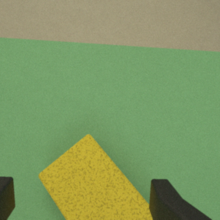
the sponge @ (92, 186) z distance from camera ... 8.2 inches
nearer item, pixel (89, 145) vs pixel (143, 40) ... pixel (89, 145)
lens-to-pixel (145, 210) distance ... 7.8 inches
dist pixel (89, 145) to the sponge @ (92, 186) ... 1.7 inches
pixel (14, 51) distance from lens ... 12.7 inches
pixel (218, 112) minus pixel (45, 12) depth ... -51.1 inches
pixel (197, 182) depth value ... 9.0 inches
